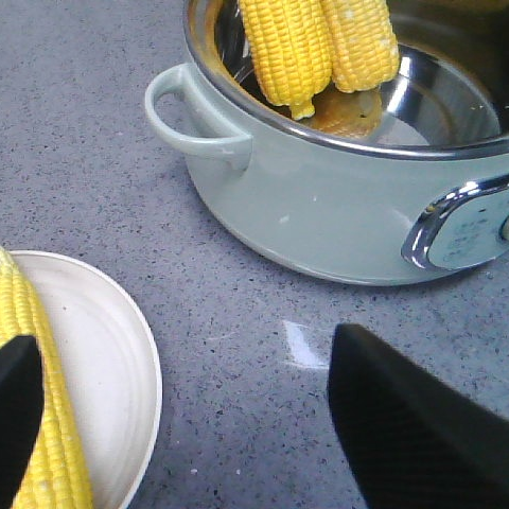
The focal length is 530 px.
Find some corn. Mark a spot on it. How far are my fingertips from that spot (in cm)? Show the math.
Where the fingertips would meet: pixel (185, 364), depth ≈ 12.0 cm
Corn: pixel (287, 32), depth ≈ 33.0 cm
Ahead = object depth - fingertip depth = 33.0 - 12.0 = 21.0 cm
Right of the fingertips ≈ 6.4 cm
Down from the fingertips ≈ -15.5 cm
Distance = √(ahead² + right² + down²) = √(21.0² + 6.4² + (-15.5)²) = 26.9 cm
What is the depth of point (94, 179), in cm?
42.5
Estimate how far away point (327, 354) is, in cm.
32.9
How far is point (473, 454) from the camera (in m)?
0.070
